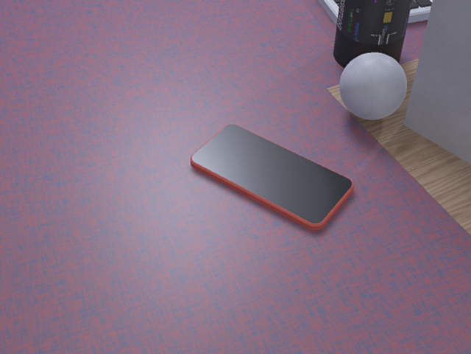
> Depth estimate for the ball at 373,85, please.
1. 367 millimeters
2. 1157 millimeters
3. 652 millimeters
3.
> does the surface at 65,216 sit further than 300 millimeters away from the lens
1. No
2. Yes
2.
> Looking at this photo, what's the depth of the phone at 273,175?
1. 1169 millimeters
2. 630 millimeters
2.
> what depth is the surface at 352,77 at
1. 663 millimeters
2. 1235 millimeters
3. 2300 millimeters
1.
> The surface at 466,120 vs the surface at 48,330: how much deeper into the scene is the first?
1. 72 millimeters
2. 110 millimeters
2.
